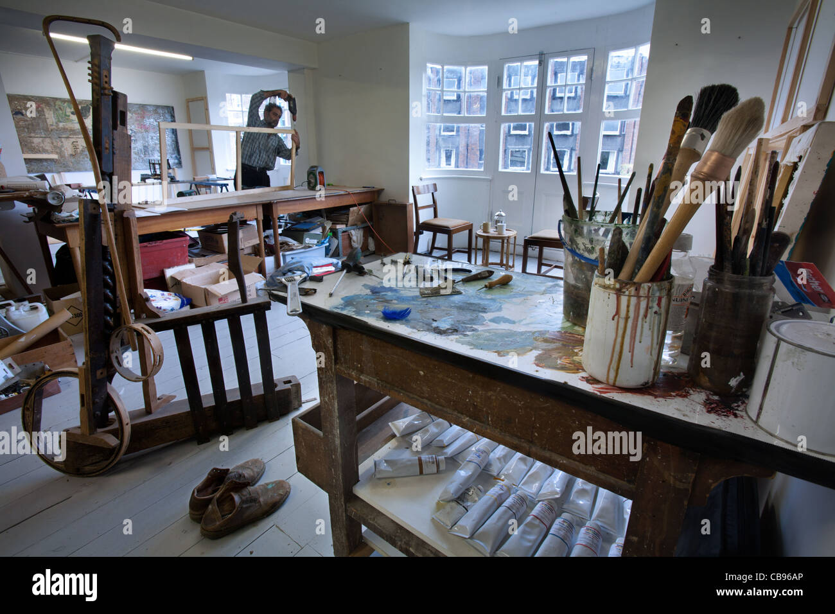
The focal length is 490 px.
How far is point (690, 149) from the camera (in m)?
0.545
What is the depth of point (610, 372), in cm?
58.5
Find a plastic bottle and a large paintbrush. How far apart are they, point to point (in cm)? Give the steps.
Plastic bottle: at (679, 297), depth ≈ 67.4 cm
Large paintbrush: at (708, 174), depth ≈ 50.6 cm
Gap in the image plane ≈ 13.8 cm
Depth gap = 67.4 − 50.6 = 16.8 cm
Distance = √(gap in the image plane² + depth gap²) = √(13.8² + 16.8²) = 21.7 cm
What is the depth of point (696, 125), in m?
0.564
